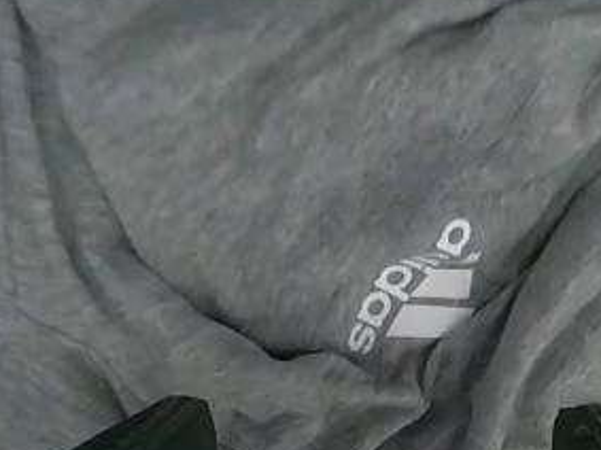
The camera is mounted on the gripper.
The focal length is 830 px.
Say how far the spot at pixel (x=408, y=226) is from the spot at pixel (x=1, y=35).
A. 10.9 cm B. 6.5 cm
A
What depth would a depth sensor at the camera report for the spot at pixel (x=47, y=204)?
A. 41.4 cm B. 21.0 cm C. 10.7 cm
B
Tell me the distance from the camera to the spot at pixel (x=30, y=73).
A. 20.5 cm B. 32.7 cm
A
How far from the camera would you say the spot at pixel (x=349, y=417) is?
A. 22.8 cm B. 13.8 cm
A
